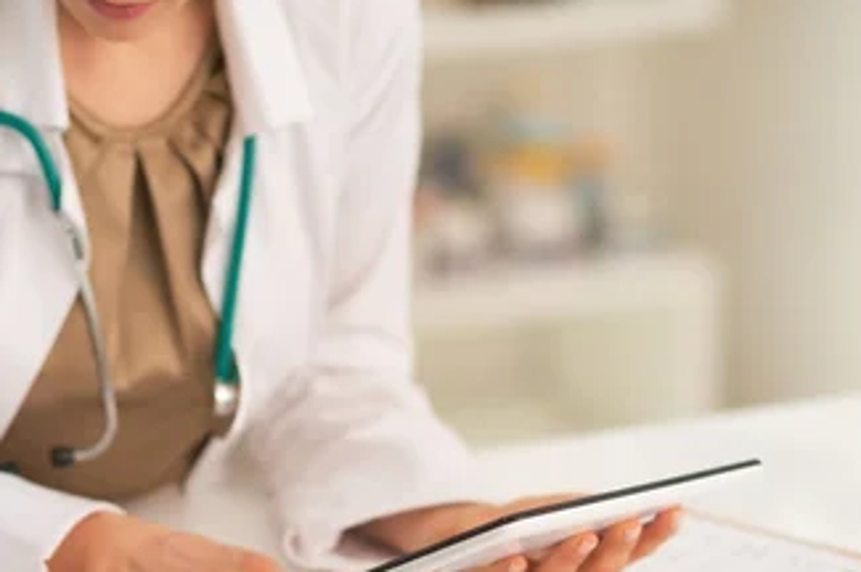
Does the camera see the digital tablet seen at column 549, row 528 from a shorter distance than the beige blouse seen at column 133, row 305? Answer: Yes.
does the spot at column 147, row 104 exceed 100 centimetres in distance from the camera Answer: Yes.
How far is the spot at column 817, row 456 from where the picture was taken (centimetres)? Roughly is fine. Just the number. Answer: 225
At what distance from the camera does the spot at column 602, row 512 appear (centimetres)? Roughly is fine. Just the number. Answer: 184
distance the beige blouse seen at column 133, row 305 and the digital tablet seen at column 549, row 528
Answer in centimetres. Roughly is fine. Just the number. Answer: 41
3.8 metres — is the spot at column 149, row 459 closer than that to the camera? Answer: Yes.
